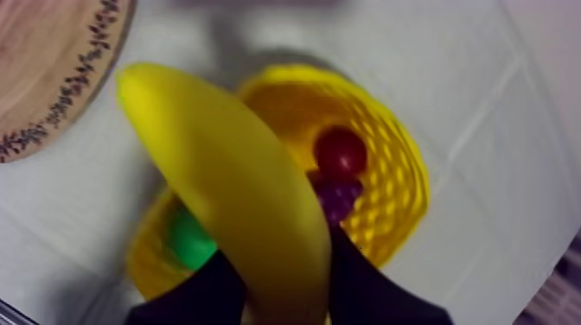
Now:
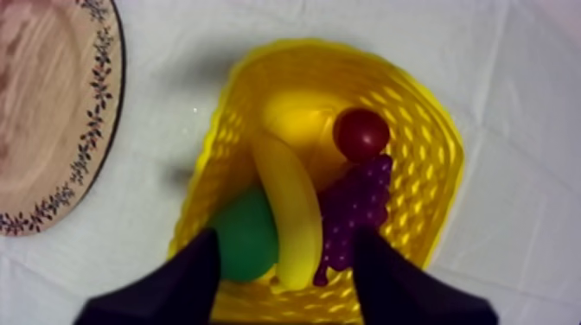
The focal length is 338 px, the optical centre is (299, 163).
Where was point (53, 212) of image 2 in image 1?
[21, 146]
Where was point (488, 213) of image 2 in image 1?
[428, 246]
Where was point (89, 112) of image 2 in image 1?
[81, 56]
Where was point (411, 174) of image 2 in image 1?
[372, 200]
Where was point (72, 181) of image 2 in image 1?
[48, 121]
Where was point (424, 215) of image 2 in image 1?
[373, 245]
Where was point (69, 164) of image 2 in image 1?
[48, 103]
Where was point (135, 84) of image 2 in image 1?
[135, 38]
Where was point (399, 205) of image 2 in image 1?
[353, 226]
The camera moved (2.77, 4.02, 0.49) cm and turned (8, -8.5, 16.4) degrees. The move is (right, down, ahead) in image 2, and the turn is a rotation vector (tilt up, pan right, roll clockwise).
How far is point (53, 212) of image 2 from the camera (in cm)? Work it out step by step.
Same point in image 1: (21, 146)
Lens distortion: too large to triangulate
Depth by eye ≈ 25.8 cm
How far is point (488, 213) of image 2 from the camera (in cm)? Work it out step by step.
Same point in image 1: (428, 246)
Lens distortion: too large to triangulate
Depth by eye ≈ 34.7 cm
